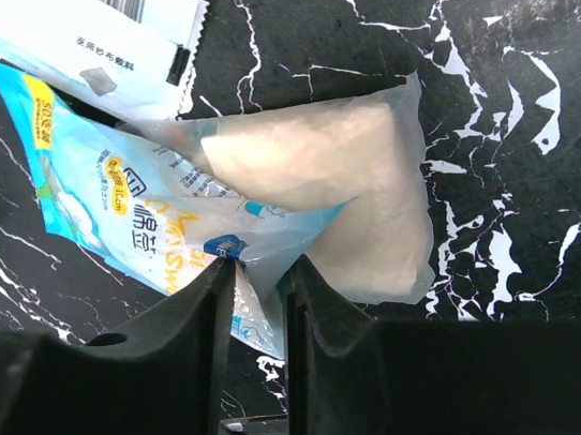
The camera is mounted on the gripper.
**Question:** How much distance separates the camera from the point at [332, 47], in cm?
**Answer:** About 13.8 cm

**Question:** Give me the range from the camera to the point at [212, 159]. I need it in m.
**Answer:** About 0.149 m

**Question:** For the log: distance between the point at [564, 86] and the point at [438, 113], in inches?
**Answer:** About 1.4 in

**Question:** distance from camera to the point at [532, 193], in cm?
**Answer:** About 15.1 cm

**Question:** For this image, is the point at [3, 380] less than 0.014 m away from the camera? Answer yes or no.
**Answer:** No

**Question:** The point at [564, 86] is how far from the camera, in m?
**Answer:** About 0.129 m

